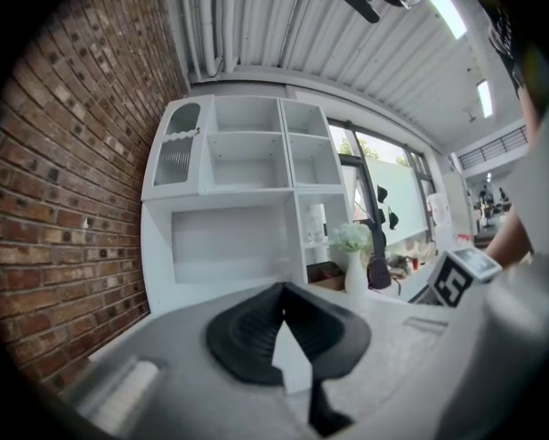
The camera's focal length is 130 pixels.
- the spot at (307, 196) z distance from camera: 623 mm
- the spot at (360, 126) to the spot at (169, 267) straight line: 2658 mm
- Euclidean the spot at (258, 199)–the spot at (238, 107): 619 mm
- the spot at (360, 126) camera range: 1533 mm
- direct distance the spot at (307, 196)–the spot at (320, 273): 384 mm
- the spot at (258, 199)/the spot at (302, 248) farther from lens: the spot at (258, 199)
